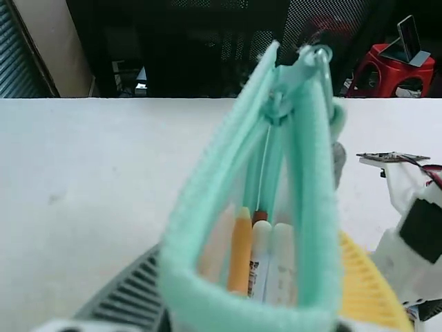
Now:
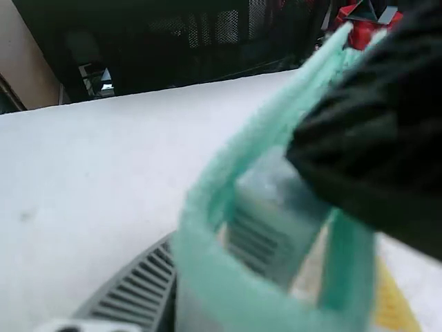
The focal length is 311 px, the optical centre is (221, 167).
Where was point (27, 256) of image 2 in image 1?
[51, 239]
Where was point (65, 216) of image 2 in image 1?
[90, 205]
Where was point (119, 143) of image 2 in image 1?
[148, 143]
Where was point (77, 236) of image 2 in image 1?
[100, 227]
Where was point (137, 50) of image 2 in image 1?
[172, 55]
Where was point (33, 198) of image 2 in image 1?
[61, 183]
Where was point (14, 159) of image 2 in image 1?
[45, 143]
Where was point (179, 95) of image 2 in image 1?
[208, 105]
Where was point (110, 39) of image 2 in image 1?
[149, 41]
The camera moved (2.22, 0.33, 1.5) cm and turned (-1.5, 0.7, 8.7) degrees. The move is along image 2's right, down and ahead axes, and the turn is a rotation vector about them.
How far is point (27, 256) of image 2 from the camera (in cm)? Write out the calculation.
Match in image 1: (51, 239)
Lens distortion: small
Without the rotation = (51, 239) rotated by (1.5, -0.7, -8.7) degrees = (59, 256)
Parallax in x = 59 - 27 = 32 px
Pixels from centre = 59 - 221 = -162 px
Depth = (focal length × move right - pixels from centre × move ahead) / parallax = (311 × 2.22 - (-162) × 1.5) / 32 = (690.42 - (-243)) / 32 = 933.42 / 32 = 29.2 cm
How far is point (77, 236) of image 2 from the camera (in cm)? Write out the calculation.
Match in image 1: (100, 227)
Lens distortion: small
Without the rotation = (100, 227) rotated by (1.5, -0.7, -8.7) degrees = (106, 237)
Parallax in x = 106 - 77 = 29 px
Pixels from centre = 106 - 221 = -115 px
Depth = (focal length × move right - pixels from centre × move ahead) / parallax = (311 × 2.22 - (-115) × 1.5) / 29 = (690.42 - (-172.5)) / 29 = 862.92 / 29 = 29.8 cm
